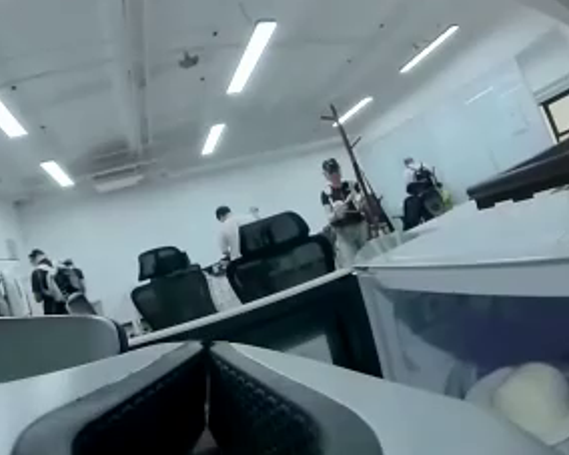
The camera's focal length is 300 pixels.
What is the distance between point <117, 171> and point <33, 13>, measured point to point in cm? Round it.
322 cm

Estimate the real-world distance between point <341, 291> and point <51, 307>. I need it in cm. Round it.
349 cm

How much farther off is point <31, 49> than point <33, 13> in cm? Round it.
32 cm

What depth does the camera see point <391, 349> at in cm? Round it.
43 cm

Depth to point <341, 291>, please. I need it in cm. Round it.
42 cm

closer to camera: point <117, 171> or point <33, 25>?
point <33, 25>

